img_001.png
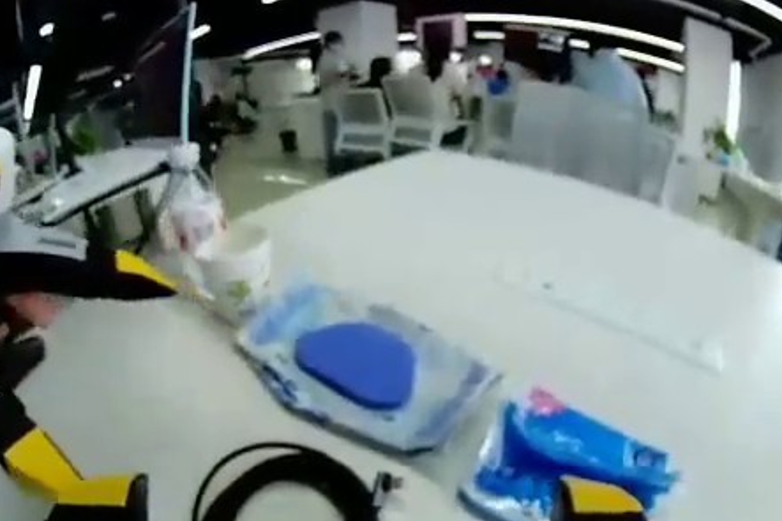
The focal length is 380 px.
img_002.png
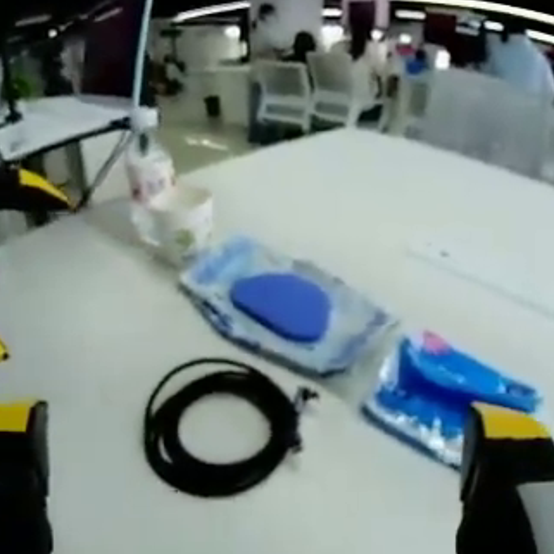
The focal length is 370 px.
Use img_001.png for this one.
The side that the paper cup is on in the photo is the left.
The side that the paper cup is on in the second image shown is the left.
